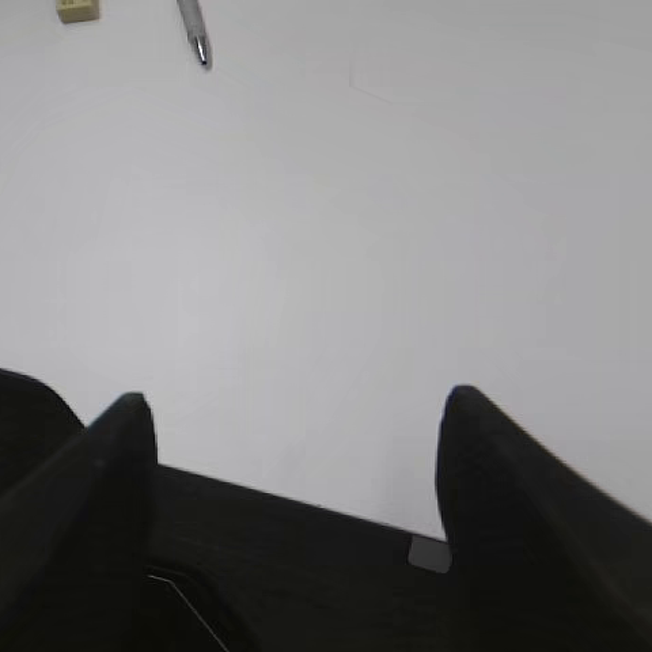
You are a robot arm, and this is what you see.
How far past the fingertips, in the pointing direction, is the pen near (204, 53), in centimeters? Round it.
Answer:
31
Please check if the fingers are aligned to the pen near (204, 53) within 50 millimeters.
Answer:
No.
